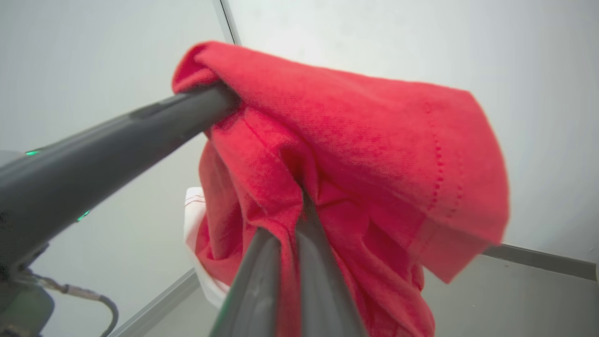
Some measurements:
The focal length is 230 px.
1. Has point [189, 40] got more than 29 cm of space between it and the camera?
yes
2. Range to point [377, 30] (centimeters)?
Its depth is about 48.7 cm.
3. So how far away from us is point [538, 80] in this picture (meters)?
Approximately 0.371 m.
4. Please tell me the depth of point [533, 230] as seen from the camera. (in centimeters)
Somewhere near 49.4 cm.
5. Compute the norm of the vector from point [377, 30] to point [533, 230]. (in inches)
I'd say 22.3 in.
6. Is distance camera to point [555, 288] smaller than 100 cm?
yes
